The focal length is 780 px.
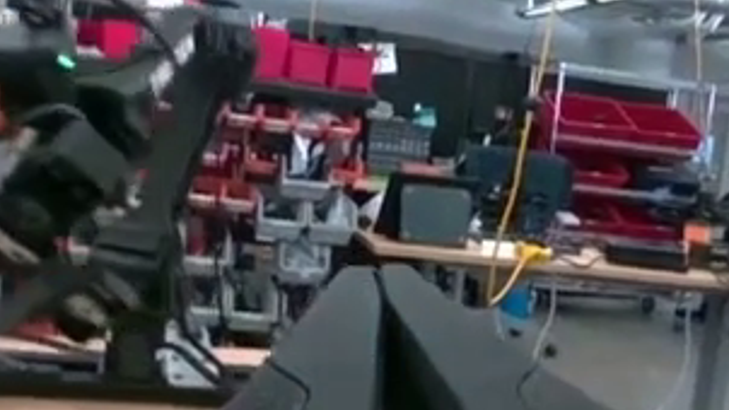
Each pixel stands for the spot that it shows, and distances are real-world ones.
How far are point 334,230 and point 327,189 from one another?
12.2 centimetres

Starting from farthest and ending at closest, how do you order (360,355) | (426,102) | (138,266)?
(426,102) → (138,266) → (360,355)

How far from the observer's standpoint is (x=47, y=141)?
49.7cm

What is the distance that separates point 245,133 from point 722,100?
4104 millimetres

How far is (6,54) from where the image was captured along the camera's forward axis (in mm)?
492

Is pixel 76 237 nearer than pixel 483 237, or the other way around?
pixel 76 237

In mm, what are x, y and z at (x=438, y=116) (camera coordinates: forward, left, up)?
(4825, -436, 542)

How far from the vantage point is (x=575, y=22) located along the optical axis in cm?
532.4

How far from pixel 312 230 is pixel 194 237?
0.344m

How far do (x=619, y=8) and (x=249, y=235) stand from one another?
3942 millimetres

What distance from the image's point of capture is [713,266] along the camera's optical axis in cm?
283.0

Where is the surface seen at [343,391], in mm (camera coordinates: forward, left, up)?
(70, 2, -16)

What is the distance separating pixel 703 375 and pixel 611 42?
9.596 ft

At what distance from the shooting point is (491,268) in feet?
7.990

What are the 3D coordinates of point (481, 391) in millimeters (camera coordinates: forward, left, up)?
(71, -10, -16)

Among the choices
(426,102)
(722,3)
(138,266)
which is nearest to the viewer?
(138,266)

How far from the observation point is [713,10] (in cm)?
530.6

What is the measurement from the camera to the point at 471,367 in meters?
0.075

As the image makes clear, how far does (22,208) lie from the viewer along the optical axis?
0.471 meters

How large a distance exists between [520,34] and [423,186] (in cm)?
302.7

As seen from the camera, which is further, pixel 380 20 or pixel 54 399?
pixel 380 20

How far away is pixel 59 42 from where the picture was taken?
1.667ft

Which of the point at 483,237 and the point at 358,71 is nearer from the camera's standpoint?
the point at 358,71
